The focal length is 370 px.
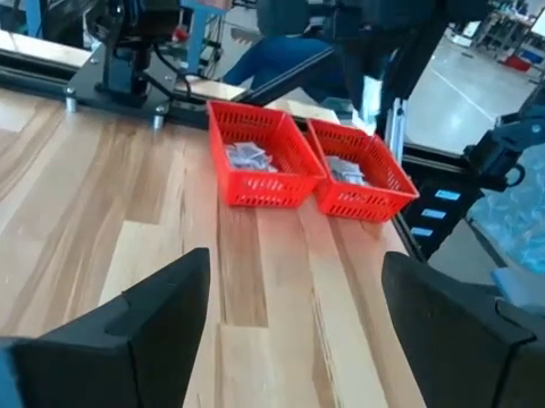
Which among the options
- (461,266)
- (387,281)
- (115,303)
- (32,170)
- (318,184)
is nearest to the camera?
(115,303)

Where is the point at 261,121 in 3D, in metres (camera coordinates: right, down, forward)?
(-0.015, -0.110, 0.493)

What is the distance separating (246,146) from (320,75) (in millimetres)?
139

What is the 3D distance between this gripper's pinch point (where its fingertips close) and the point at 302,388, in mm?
190

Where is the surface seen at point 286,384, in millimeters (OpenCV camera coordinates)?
(10, 130, 261)

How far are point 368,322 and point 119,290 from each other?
212 millimetres

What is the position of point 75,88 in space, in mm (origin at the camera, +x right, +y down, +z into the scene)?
(-245, -143, 453)

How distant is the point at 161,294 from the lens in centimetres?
7.3

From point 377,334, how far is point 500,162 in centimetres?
46.4

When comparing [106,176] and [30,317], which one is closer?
[30,317]

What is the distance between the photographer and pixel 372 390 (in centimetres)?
27.6

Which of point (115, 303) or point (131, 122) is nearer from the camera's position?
point (115, 303)

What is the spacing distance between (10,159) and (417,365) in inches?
16.12

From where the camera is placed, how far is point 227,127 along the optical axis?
1.588 feet

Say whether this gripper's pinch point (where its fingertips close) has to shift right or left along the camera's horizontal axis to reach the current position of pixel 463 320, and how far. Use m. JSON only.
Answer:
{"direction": "right", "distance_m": 0.027}

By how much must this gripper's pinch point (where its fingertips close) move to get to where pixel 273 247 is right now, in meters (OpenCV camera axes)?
(-0.009, 0.023, 0.259)

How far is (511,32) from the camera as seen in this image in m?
4.394

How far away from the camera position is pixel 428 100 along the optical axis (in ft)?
10.926

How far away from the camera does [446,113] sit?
3.198 m

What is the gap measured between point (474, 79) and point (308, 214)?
14.826 feet

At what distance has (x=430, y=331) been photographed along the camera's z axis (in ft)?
0.266

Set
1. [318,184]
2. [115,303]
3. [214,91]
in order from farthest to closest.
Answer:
1. [214,91]
2. [318,184]
3. [115,303]

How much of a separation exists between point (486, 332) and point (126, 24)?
469 mm

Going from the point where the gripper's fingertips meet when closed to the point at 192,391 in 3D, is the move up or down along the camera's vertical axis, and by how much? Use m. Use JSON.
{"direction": "down", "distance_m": 0.103}

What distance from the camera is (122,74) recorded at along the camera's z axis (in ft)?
1.521

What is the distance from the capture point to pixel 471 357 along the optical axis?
6.8cm

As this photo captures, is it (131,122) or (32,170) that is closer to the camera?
(32,170)
